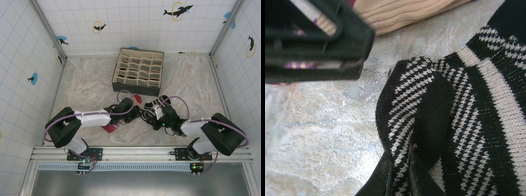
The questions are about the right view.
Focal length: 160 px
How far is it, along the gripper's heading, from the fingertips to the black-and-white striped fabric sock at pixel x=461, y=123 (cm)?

0.6 cm

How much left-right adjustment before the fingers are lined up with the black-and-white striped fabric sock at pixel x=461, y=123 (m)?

right 0.034 m

